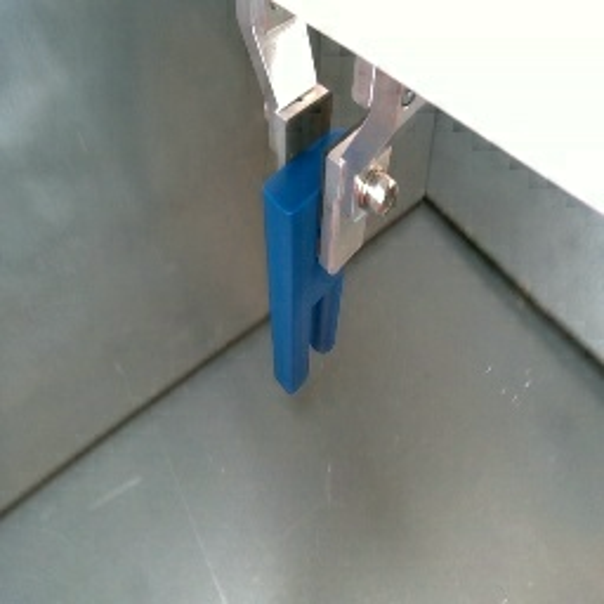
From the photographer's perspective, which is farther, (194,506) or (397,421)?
(397,421)

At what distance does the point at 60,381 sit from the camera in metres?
0.211

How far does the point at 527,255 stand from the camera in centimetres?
26.6

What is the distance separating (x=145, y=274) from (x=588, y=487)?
278mm

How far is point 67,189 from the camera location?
20.4cm

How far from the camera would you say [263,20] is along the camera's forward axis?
0.113 m

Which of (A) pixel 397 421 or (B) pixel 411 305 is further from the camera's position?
(B) pixel 411 305

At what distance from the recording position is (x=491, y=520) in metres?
0.205

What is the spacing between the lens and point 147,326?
0.749 feet

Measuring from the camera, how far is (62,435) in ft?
0.703

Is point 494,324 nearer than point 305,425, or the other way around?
point 305,425

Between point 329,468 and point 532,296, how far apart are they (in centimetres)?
17.5

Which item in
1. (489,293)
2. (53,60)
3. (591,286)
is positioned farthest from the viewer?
(489,293)

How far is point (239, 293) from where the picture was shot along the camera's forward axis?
0.252 meters

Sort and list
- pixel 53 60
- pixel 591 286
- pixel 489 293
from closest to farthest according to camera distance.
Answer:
pixel 53 60 → pixel 591 286 → pixel 489 293

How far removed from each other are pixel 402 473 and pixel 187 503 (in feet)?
0.413

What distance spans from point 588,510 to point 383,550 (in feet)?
0.388

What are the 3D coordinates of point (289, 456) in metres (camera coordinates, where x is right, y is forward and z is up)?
(-0.004, 0.223, -0.069)

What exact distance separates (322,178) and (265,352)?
0.144 m

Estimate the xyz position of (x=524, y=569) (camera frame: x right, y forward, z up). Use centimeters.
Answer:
(12.2, 19.3, -10.5)

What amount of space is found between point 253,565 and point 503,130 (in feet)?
0.633

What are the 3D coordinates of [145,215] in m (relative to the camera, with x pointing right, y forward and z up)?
(-0.090, 0.222, 0.040)

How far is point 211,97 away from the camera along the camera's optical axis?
0.760ft
